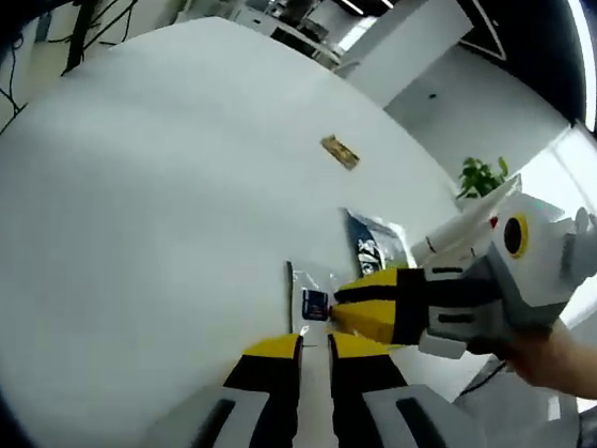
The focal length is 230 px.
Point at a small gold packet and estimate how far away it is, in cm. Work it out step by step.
Pixel: (339, 152)
Endpoints: (324, 137), (355, 165)
Size in the image = √((355 - 324)² + (165 - 137)²) = 42 px
Real size ≈ 6.2 cm
Distance = focal length × real size / size in the image = 230 × 6.2 / 42 = 34.0 cm
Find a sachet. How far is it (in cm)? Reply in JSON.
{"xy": [307, 300], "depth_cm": 15.4}
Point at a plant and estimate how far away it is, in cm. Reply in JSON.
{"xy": [482, 175], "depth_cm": 82.5}
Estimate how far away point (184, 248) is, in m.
0.120
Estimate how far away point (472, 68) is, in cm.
204.9
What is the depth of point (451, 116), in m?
2.375
